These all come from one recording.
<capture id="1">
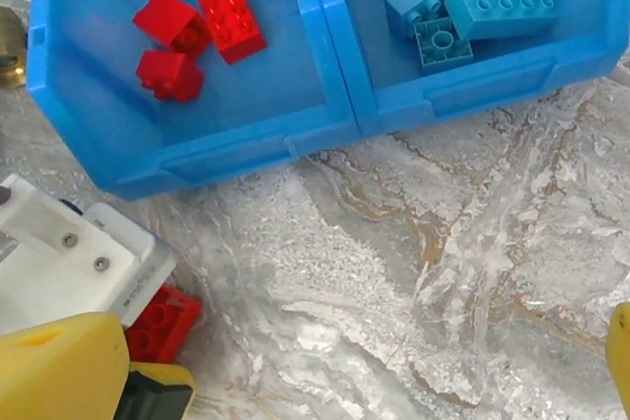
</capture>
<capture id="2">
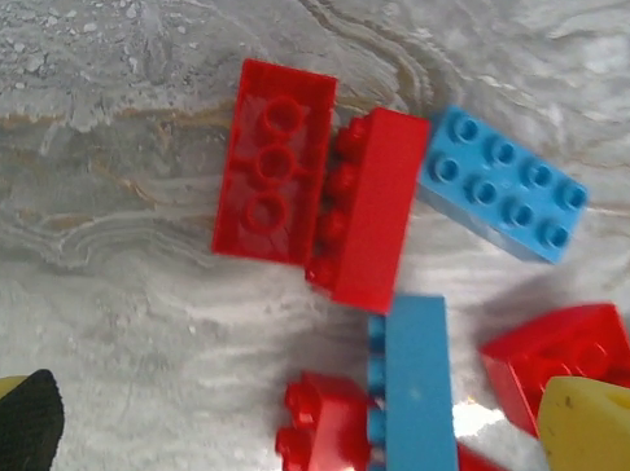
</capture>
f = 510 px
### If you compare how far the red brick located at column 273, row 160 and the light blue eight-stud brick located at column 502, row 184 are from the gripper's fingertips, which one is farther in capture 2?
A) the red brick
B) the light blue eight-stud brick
B) the light blue eight-stud brick

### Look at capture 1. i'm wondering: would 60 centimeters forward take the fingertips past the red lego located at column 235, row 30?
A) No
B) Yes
B) Yes

